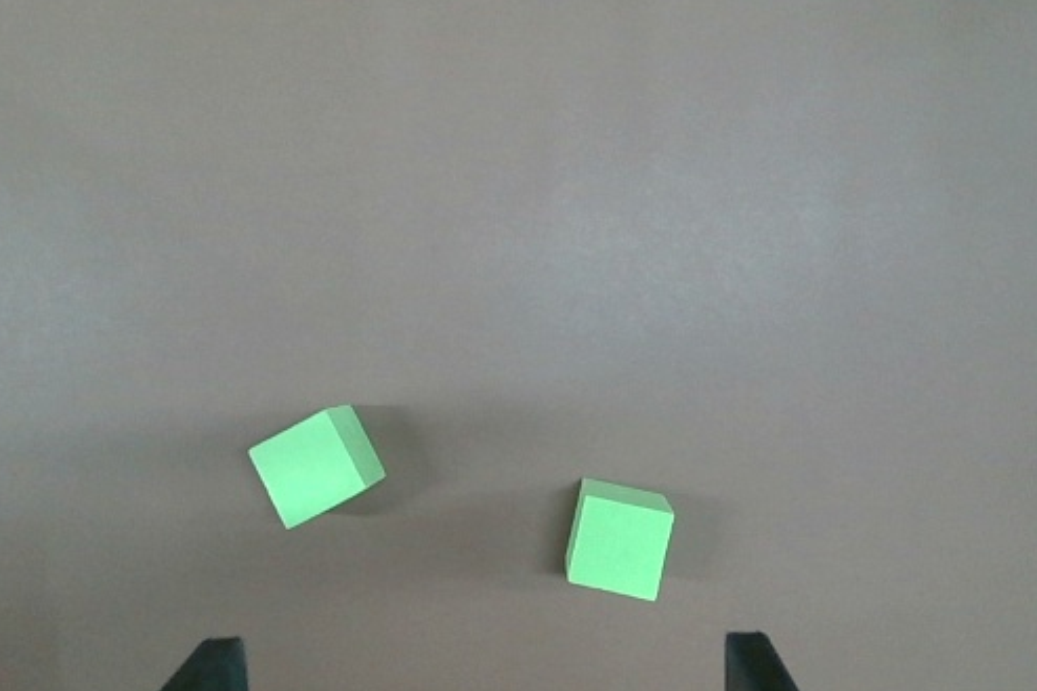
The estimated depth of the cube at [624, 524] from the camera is 53.5 centimeters.
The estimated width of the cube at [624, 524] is 6.2 centimeters.
